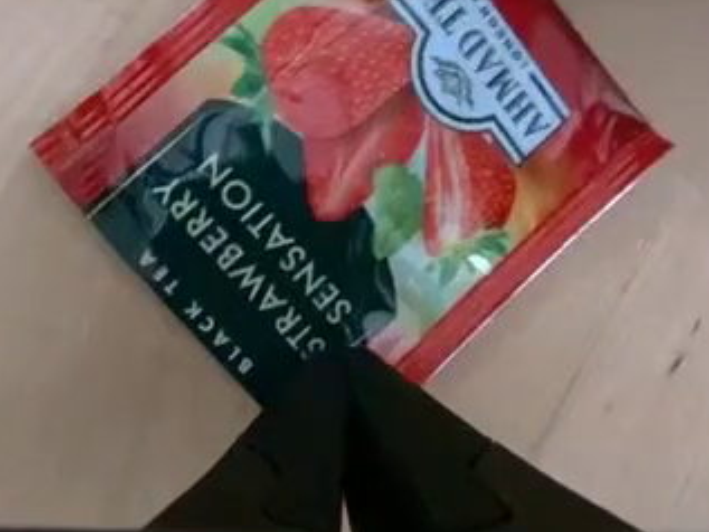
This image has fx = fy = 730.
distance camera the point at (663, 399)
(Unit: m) 0.13 metres.
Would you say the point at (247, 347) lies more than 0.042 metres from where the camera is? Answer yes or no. Yes.
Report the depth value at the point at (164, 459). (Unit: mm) 99 millimetres.
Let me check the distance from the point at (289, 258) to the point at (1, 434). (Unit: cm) 5 centimetres.
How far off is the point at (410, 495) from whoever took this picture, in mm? 68 millimetres.
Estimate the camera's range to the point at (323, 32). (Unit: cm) 10 centimetres.
